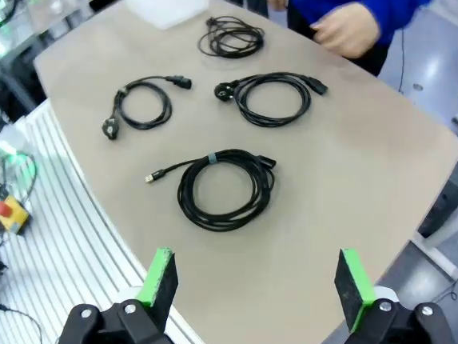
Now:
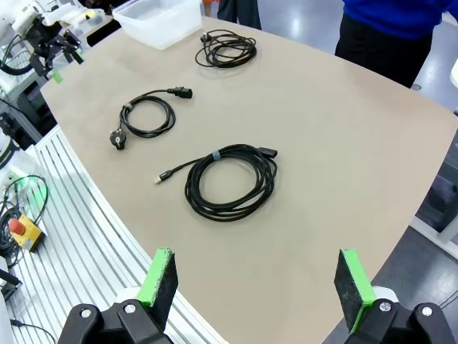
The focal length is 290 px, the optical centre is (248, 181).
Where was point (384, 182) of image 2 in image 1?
[383, 205]
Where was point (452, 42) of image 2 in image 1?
[455, 44]
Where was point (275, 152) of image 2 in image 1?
[273, 162]
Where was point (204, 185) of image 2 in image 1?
[198, 190]
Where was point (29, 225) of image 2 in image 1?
[16, 207]
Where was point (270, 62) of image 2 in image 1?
[277, 57]
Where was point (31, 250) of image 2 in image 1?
[17, 232]
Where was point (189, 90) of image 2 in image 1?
[189, 81]
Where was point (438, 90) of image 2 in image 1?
[440, 92]
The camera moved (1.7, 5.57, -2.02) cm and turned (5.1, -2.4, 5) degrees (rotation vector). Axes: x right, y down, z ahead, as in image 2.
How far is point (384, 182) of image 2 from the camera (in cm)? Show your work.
Match in image 1: (383, 205)
Lens distortion: too large to triangulate
Depth: about 43.9 cm
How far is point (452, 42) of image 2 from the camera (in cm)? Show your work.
Match in image 1: (455, 44)
Lens distortion: too large to triangulate
Depth: about 202.5 cm
